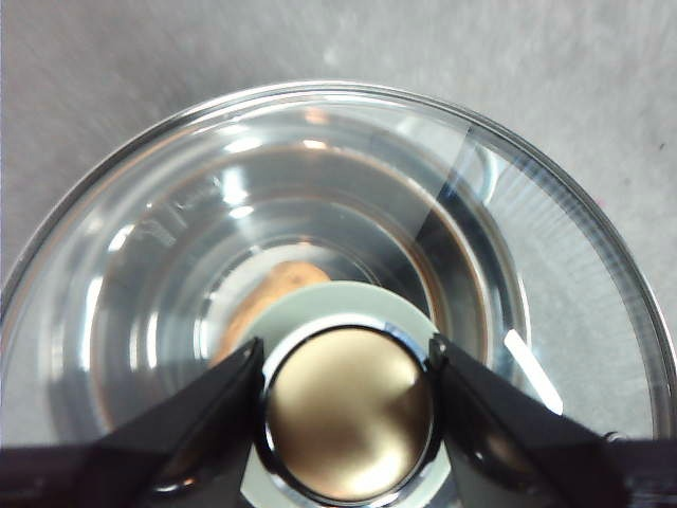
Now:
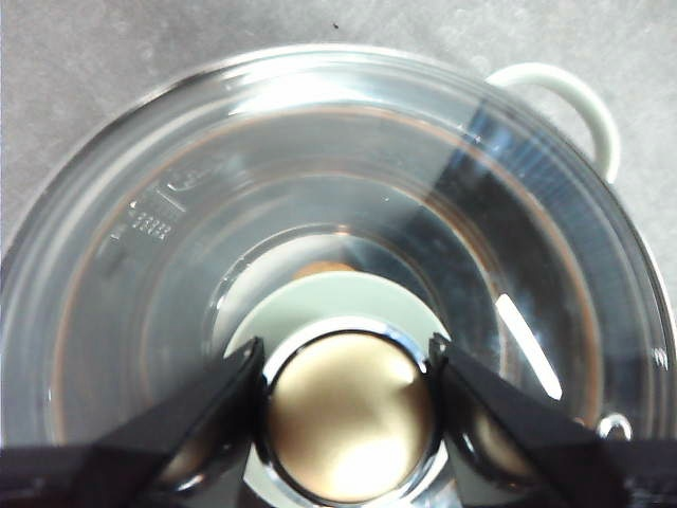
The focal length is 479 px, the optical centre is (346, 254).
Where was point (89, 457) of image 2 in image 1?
on the gripper
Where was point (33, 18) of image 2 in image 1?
[61, 85]
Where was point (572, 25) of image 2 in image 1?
[488, 84]
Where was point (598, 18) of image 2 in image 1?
[508, 78]
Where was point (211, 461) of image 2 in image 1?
on the gripper
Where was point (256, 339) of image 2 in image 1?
on the gripper
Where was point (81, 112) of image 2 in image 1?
[100, 158]
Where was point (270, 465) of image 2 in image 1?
moved
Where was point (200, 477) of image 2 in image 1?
on the gripper
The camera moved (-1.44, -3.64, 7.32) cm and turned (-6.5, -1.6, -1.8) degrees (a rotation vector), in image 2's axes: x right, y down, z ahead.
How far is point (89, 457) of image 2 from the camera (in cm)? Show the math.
In image 1: it moves with the camera, so can't triangulate
Depth ≈ 5.7 cm
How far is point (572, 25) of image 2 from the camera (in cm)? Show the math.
In image 1: (488, 84)
Lens distortion: small
Without the rotation = (488, 84) rotated by (6.5, 1.6, 1.8) degrees = (516, 23)
Parallax in x = 516 - 572 = -56 px
Pixels from centre = 516 - 346 = 170 px
Depth = (focal length × move right - pixels from centre × move ahead) / parallax = (479 × (-1.44) - 170 × 7.32) / (-56) = (-689.76 - 1244.4) / (-56) = -1934.16 / (-56) = 34.5 cm
